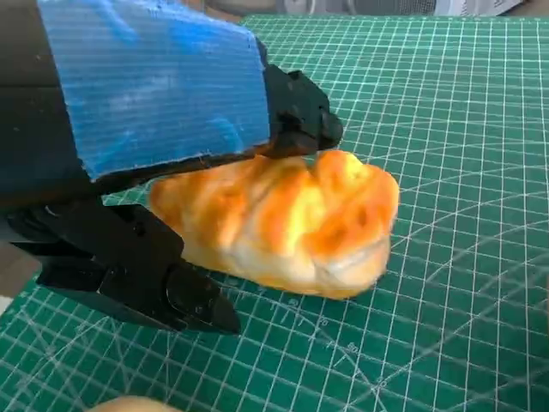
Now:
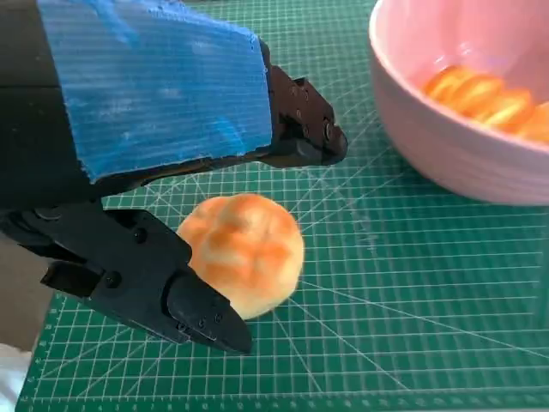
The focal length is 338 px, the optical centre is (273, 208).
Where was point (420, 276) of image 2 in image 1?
out of view
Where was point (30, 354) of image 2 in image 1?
out of view
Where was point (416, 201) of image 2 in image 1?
out of view
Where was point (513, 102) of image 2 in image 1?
out of view
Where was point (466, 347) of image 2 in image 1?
out of view
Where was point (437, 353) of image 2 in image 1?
out of view
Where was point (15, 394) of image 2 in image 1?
out of view
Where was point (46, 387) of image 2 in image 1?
out of view
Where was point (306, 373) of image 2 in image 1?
out of view
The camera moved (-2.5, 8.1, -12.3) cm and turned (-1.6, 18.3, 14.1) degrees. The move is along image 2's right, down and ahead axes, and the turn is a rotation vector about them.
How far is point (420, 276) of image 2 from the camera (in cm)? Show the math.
In image 1: out of view, so can't triangulate
Depth by eye ≈ 20.9 cm
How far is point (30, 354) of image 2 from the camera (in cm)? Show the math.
In image 1: out of view, so can't triangulate
Depth by eye ≈ 19.7 cm
